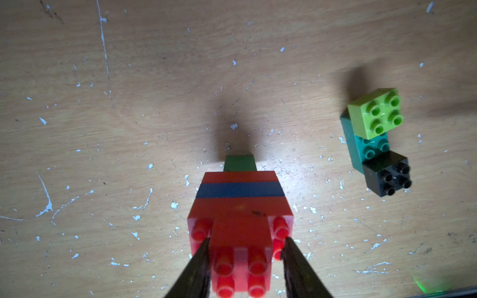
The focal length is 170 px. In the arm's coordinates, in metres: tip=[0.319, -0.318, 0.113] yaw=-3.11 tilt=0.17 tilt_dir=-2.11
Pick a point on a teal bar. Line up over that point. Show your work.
Teal bar: at (372, 147)
Where the gripper would land: (244, 245)
Error right in the image: about 0.140 m
Error up in the image: about 0.027 m
Image right, in the arm's axes = (cos(yaw), sin(yaw)) = (cos(-3.11), sin(-3.11)) = (-1.000, -0.032)
Image up, in the arm's axes = (-sin(yaw), cos(yaw)) = (0.032, -1.000)
Move = error right * image right + error up * image up = 0.140 * (-1.000, -0.032) + 0.027 * (0.032, -1.000) = (-0.139, -0.031) m
New position = tip + move = (0.319, -0.318) + (-0.139, -0.031) = (0.180, -0.349) m
Length of the move = sqrt((-0.139)^2 + (-0.031)^2) = 0.142 m
Lined up to begin with (within 0.02 m)? 0.142 >= 0.02, so no
